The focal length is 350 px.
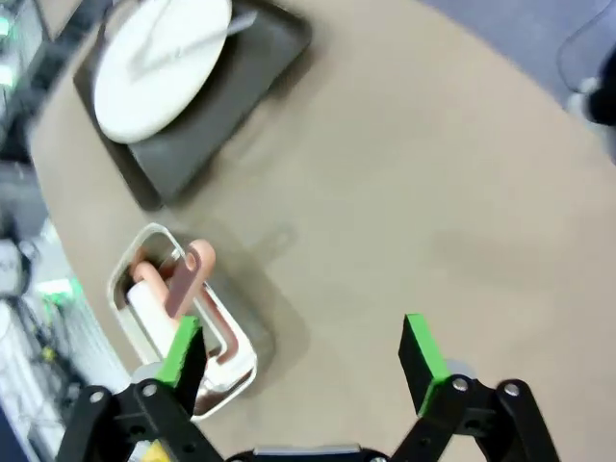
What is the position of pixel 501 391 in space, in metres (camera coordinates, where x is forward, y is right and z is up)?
(0.086, 0.057, -0.046)

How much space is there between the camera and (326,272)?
321 millimetres

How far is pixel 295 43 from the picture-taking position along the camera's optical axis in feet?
1.094

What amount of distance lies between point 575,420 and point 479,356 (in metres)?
0.132

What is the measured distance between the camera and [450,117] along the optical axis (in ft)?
0.933

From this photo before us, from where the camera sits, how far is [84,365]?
26.18 inches

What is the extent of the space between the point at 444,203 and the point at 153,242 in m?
0.288

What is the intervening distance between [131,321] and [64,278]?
45.3 cm

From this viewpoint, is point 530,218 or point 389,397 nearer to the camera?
point 530,218

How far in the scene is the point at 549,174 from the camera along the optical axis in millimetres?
252

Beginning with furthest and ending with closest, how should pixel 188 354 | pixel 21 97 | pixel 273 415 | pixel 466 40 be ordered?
pixel 21 97 > pixel 273 415 > pixel 466 40 > pixel 188 354

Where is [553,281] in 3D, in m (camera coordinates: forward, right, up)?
(0.248, 0.211, -0.038)

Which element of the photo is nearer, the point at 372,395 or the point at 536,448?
the point at 536,448

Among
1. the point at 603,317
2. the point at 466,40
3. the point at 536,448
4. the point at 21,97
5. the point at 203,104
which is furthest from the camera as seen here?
the point at 21,97

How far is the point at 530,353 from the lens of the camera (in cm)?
25.2

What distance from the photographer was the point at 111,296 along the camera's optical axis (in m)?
0.348

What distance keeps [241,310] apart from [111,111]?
34.2cm

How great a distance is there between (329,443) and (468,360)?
162 millimetres

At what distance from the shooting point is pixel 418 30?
296mm

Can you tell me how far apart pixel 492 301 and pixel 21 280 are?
2.581ft

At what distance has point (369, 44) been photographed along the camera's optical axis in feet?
1.027

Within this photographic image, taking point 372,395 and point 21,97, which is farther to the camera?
point 21,97

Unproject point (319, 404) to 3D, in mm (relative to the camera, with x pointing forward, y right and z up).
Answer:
(319, 10, -166)
